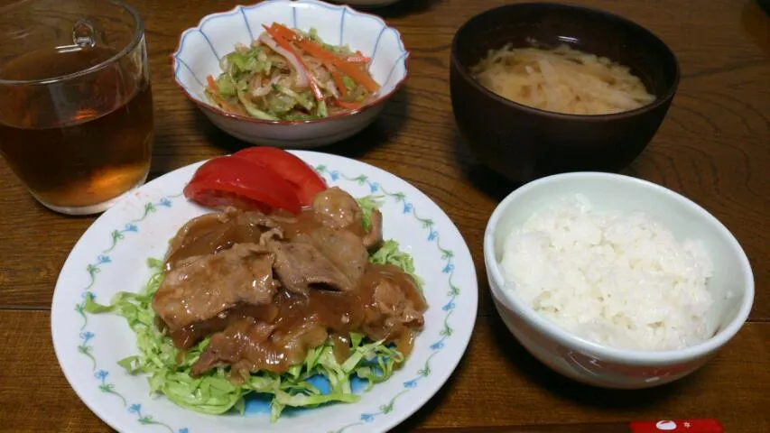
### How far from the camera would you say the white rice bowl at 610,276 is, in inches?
18.2 inches

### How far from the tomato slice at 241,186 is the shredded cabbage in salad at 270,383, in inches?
4.6 inches

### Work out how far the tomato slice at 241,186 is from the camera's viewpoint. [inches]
20.0 inches

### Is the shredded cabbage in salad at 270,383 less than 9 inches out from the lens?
no

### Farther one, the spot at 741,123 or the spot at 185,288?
the spot at 741,123

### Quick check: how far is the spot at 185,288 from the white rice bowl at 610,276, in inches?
7.9 inches

